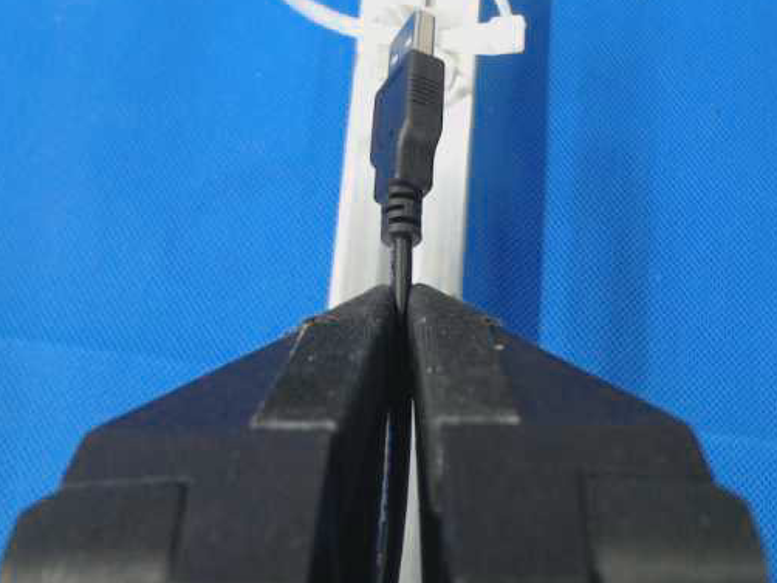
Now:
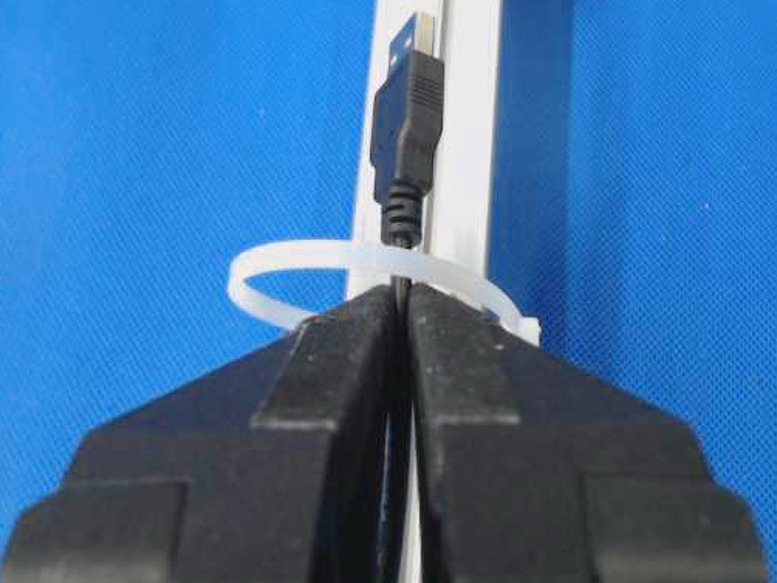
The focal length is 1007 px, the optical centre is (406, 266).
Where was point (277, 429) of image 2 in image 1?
on the gripper
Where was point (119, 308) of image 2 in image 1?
[162, 43]
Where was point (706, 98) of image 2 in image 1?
out of view
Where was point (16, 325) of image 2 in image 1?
[73, 55]
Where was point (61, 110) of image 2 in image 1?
out of view
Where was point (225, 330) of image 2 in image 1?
[254, 61]
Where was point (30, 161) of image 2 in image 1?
out of view
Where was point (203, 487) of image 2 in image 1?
on the gripper
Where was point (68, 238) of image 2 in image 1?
out of view
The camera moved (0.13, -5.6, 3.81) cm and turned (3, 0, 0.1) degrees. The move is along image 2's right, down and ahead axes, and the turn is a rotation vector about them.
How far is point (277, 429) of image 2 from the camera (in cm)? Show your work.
In image 1: it moves with the camera, so can't triangulate
Estimated depth ~ 9.7 cm
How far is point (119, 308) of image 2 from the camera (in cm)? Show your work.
In image 1: (162, 43)
Lens distortion: small
Without the rotation = (162, 43) rotated by (-3, 0, -0.1) degrees = (164, 98)
Parallax in y = 98 - 308 = -210 px
Pixels from centre = 98 - 266 = -168 px
Depth = (focal length * move down - pixels from centre * move ahead) / parallax = (1007 * (-5.6) - (-168) * 3.81) / (-210) = (-5639.2 - (-640.08)) / (-210) = -4999.12 / (-210) = 23.8 cm
